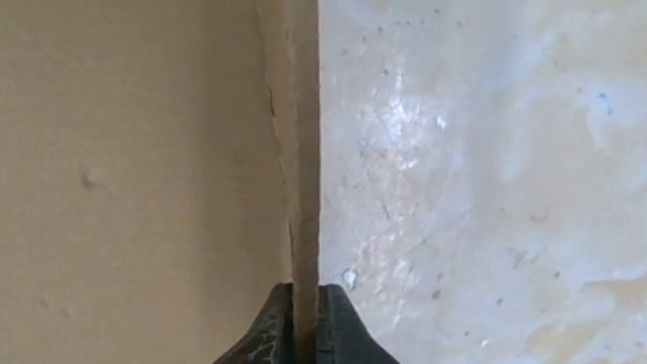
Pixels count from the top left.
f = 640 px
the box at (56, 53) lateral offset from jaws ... Left: 59 mm
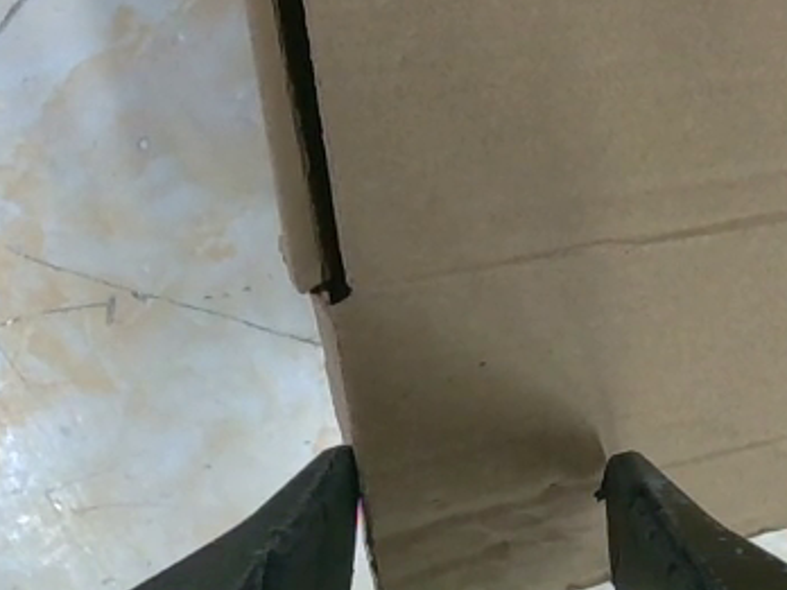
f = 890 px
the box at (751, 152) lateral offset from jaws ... Right: 42 mm
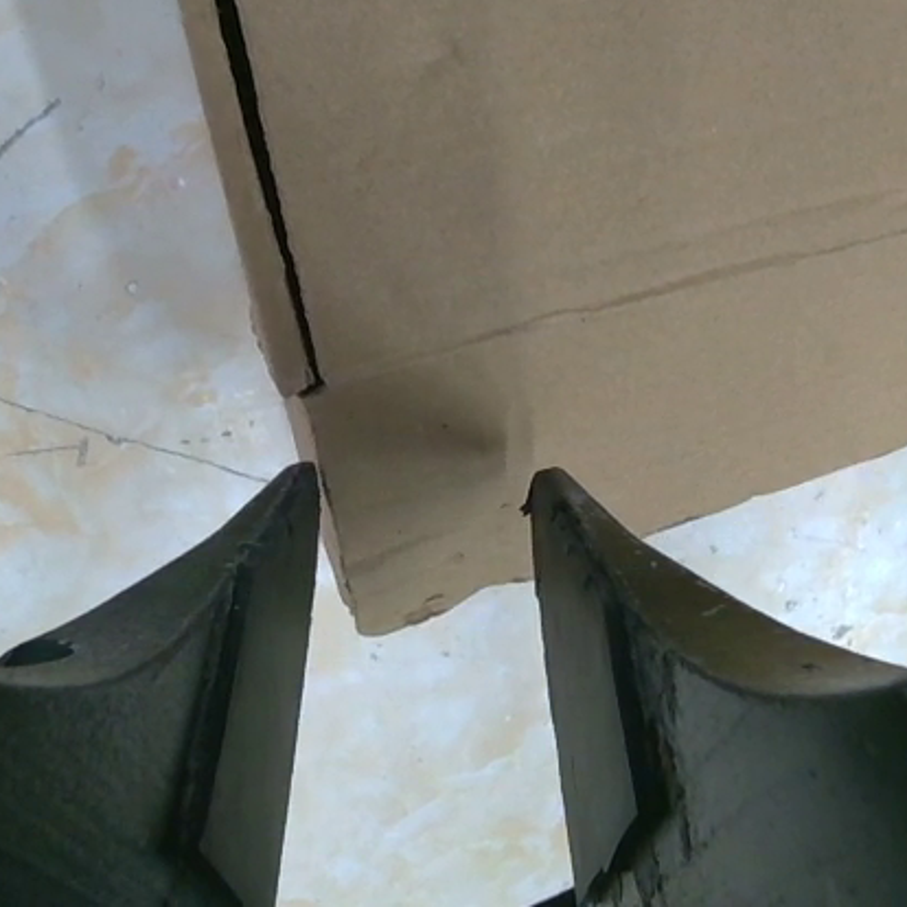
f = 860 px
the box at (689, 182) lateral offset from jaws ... Right: 43 mm
